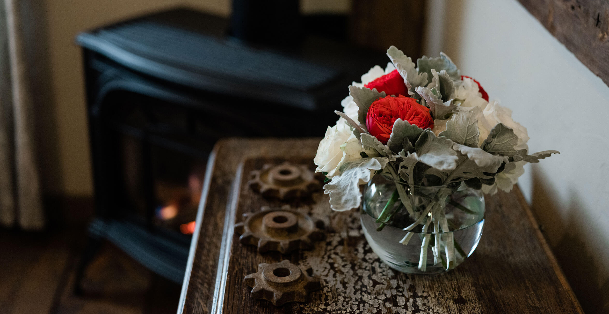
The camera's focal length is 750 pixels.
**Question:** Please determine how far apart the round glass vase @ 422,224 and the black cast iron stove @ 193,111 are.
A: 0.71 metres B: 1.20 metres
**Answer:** A

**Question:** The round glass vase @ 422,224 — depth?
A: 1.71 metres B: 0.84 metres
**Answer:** B

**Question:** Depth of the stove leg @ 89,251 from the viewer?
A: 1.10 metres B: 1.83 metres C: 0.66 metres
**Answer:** B

